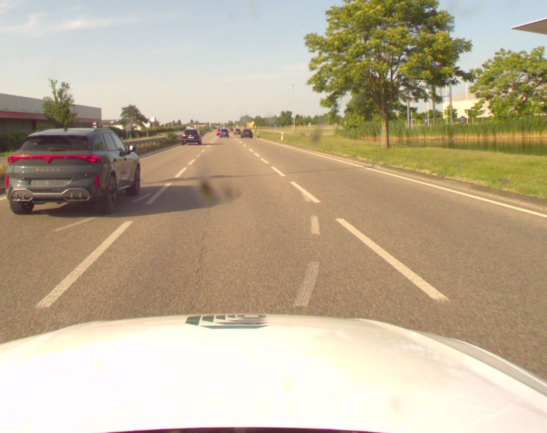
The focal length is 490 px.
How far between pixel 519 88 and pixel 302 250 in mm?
66962

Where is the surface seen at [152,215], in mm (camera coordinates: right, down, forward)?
(-2235, -33, 8939)

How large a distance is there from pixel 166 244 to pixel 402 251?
9.86 ft

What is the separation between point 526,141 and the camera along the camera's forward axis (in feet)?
192

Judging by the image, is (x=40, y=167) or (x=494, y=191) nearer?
(x=40, y=167)

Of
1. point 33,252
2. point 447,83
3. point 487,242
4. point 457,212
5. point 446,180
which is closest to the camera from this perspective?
point 33,252

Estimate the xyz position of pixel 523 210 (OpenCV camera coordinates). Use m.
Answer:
(4.53, -0.19, 9.75)

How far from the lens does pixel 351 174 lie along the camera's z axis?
16.9 metres

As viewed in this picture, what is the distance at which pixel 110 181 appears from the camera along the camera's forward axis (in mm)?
8671

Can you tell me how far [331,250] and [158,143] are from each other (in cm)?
3980

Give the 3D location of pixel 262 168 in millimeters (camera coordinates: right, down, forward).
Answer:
(-512, -1910, 19480)

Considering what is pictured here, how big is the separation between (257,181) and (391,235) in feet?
24.3

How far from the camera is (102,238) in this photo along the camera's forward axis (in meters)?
6.94

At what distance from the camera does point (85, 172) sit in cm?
731

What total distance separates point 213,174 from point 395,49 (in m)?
19.4

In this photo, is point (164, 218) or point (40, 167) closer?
point (40, 167)

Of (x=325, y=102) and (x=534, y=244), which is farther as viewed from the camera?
(x=325, y=102)

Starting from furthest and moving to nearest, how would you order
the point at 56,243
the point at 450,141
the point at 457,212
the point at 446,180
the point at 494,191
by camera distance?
the point at 450,141
the point at 446,180
the point at 494,191
the point at 457,212
the point at 56,243

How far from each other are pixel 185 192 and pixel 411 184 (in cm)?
614

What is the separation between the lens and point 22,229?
7403 millimetres

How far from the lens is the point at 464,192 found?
12.1 m

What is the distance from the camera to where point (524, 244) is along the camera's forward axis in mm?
6998

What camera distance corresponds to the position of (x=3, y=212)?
23.4 ft
